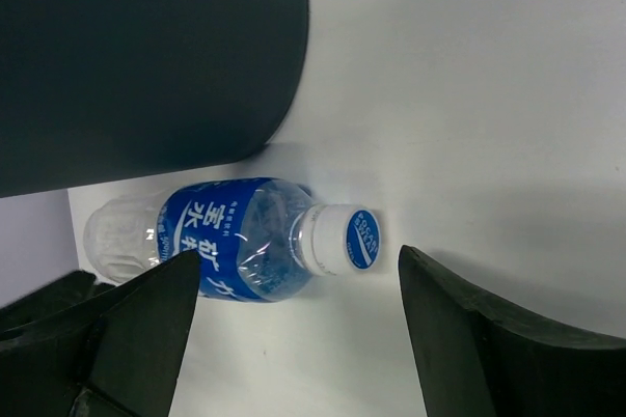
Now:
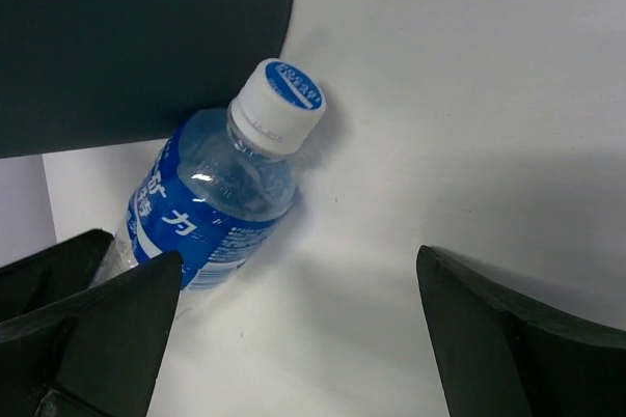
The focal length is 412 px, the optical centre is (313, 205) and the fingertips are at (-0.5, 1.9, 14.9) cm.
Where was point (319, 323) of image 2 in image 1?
[344, 336]
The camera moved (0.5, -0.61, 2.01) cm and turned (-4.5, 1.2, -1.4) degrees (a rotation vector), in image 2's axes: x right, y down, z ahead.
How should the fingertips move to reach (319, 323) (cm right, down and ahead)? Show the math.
Match in image 1: (344, 336)
Lens distortion: small
Without the rotation = (344, 336) rotated by (4.5, -1.2, 1.4) degrees = (332, 302)
Shift in y = 302 - 323 = -21 px
Pixels from centre = 302 - 205 = 97 px
Depth = (focal length * move down - pixels from centre * move ahead) / shift = (412 * (-0.61) - 97 * 2.01) / (-21) = (-251.32 - 194.97) / (-21) = -446.29 / (-21) = 21.3 cm
Right of the camera = (x - centre x) * depth / focal length = (319 - 313) * 21.3 / 412 = 0.3 cm
Down from the camera = (y - centre y) * depth / focal length = (323 - 205) * 21.3 / 412 = 6.1 cm
Offset = (right, down, depth) - fingertips = (0.3, 6.1, 21.3) - (-0.5, 1.9, 14.9) = (0.8, 4.2, 6.4) cm
Between the fingers? no
